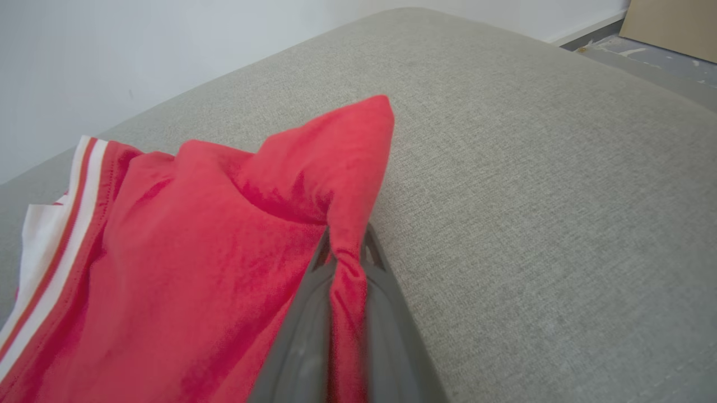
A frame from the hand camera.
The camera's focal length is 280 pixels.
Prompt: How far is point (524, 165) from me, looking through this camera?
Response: 151 millimetres

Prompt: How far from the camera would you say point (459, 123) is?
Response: 183 millimetres

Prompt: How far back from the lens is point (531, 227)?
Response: 129 millimetres

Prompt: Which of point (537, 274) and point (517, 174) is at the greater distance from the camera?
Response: point (517, 174)

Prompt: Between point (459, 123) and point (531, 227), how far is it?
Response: 88 millimetres

